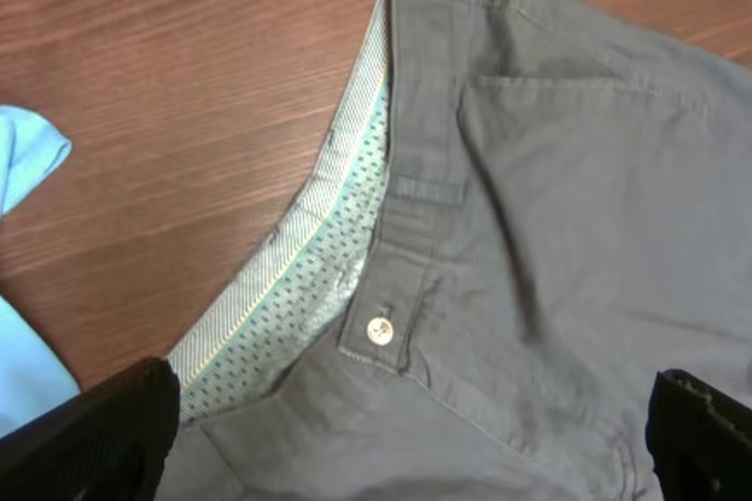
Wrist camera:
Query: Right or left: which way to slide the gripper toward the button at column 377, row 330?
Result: Left
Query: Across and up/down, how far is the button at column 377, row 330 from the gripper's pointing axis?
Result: Left 23 mm, down 149 mm
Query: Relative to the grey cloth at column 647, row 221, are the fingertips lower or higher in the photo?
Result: Lower
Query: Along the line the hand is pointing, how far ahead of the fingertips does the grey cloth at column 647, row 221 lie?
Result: 263 mm
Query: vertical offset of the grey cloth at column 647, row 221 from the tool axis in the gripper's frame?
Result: Down 114 mm
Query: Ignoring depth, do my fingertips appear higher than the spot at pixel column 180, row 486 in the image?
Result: Yes
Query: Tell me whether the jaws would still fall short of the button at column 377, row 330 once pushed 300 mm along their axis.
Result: No
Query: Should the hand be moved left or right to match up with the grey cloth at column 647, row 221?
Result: Right
